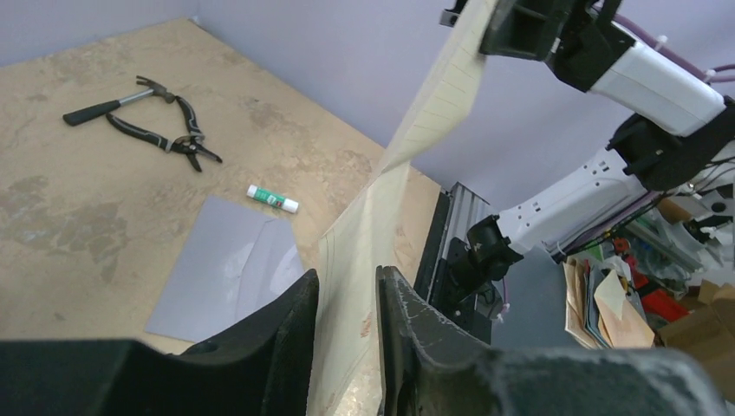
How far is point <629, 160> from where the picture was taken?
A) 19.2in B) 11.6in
A
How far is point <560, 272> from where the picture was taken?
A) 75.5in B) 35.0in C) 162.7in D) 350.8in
B
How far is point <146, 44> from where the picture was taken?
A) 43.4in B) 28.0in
B
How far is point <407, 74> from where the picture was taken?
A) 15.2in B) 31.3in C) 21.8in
B
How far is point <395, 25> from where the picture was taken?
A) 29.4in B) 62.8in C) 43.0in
A
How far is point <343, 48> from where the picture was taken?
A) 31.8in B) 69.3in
A
